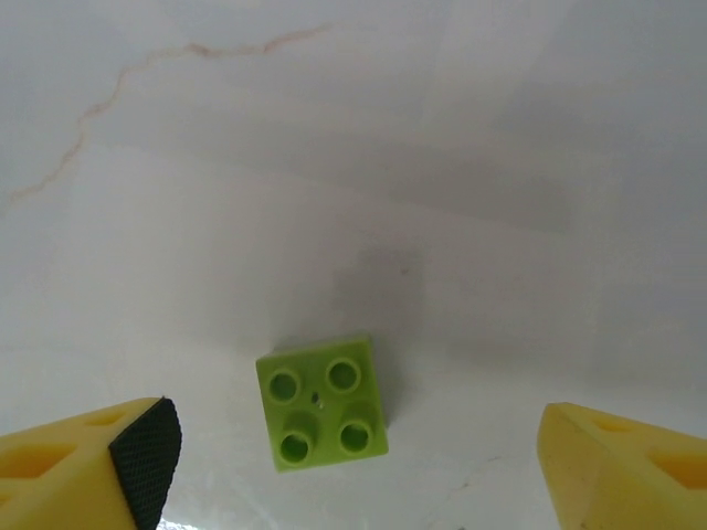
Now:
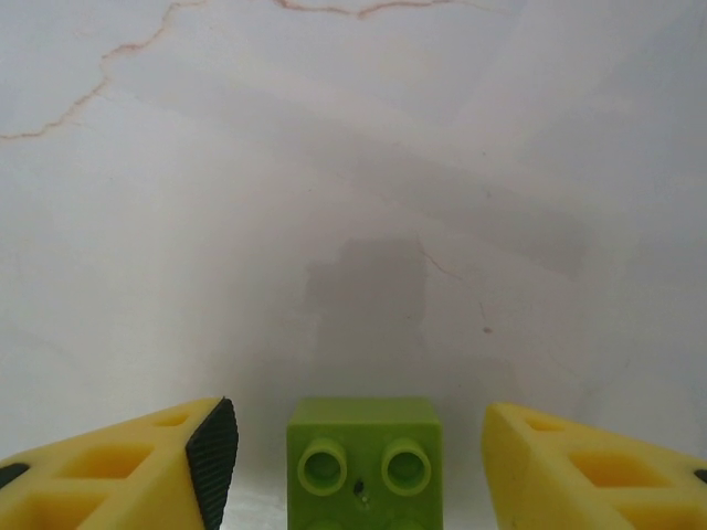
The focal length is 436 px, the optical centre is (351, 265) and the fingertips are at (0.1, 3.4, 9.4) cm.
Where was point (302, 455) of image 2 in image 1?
[267, 379]
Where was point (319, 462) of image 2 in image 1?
[281, 382]
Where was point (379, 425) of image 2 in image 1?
[321, 350]
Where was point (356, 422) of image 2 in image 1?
[304, 350]
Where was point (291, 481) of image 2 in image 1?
[263, 400]
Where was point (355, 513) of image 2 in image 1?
[314, 417]
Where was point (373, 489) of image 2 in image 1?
[325, 397]
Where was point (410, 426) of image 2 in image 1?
[343, 347]
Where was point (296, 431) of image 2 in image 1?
[261, 363]
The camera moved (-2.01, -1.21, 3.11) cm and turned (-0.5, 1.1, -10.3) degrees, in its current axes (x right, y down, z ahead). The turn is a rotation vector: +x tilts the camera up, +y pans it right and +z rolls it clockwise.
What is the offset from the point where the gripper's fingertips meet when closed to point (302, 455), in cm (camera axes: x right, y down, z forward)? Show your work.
In image 1: (267, 379)
Lens distortion: small
Without the rotation = (267, 379) rotated by (0.5, -1.1, 10.3) degrees = (240, 358)
Parallax in y = 358 - 455 = -97 px
Pixels from centre = 358 - 265 = 93 px
Depth = (focal length * move down - pixels from centre * move ahead) / parallax = (436 * (-1.21) - 93 * 3.11) / (-97) = (-527.56 - 289.23) / (-97) = -816.79 / (-97) = 8.4 cm
Right of the camera = (x - centre x) * depth / focal length = (302 - 351) * 8.4 / 436 = -0.9 cm
Down from the camera = (y - centre y) * depth / focal length = (455 - 265) * 8.4 / 436 = 3.7 cm
Offset = (right, down, depth) - fingertips = (-0.9, 3.7, 8.4) - (0.1, 3.4, 9.4) = (-1.0, 0.3, -1.0) cm
Between the fingers? yes
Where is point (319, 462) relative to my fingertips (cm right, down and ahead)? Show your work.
In image 1: (281, 382)
Lens distortion: small
Without the rotation = (281, 382) rotated by (0.5, -1.1, 10.3) degrees = (253, 363)
Parallax in y = 363 - 462 = -99 px
Pixels from centre = 363 - 265 = 98 px
Depth = (focal length * move down - pixels from centre * move ahead) / parallax = (436 * (-1.21) - 98 * 3.11) / (-99) = (-527.56 - 304.78) / (-99) = -832.34 / (-99) = 8.4 cm
Right of the camera = (x - centre x) * depth / focal length = (319 - 351) * 8.4 / 436 = -0.6 cm
Down from the camera = (y - centre y) * depth / focal length = (462 - 265) * 8.4 / 436 = 3.8 cm
Offset = (right, down, depth) - fingertips = (-0.6, 3.8, 8.4) - (0.1, 3.4, 9.4) = (-0.7, 0.4, -1.0) cm
Between the fingers? yes
